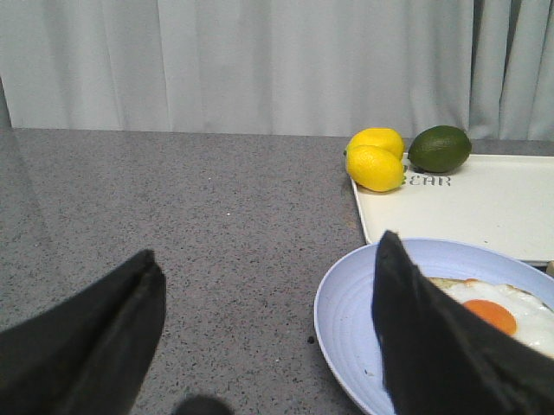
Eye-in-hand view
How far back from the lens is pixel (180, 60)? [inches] 27.8 inches
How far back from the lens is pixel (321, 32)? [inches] 27.0 inches
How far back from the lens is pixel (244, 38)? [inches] 27.3 inches
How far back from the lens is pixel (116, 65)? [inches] 28.1 inches
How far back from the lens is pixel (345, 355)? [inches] 12.8 inches
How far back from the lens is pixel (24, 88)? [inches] 29.1 inches
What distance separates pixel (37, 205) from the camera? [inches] 21.2 inches
